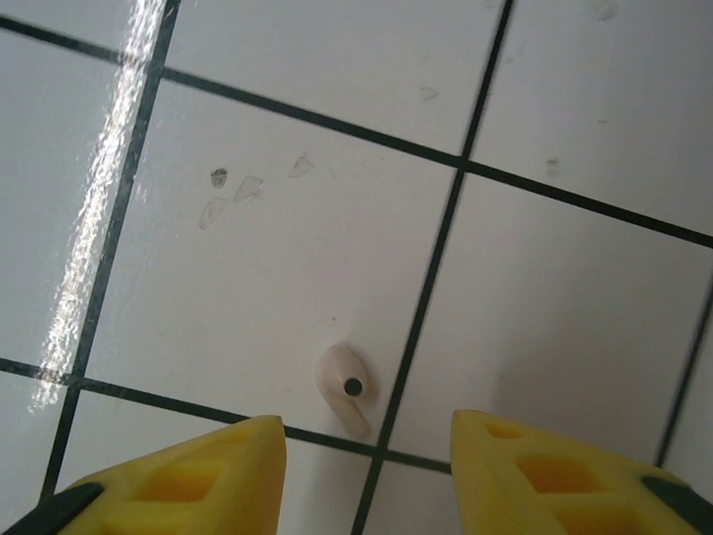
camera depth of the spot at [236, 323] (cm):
14.0
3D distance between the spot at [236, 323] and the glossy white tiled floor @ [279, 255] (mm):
26
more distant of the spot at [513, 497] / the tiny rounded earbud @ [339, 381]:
tiny rounded earbud @ [339, 381]
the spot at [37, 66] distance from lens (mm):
130
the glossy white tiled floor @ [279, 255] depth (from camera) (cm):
14.0
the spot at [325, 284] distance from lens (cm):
14.2
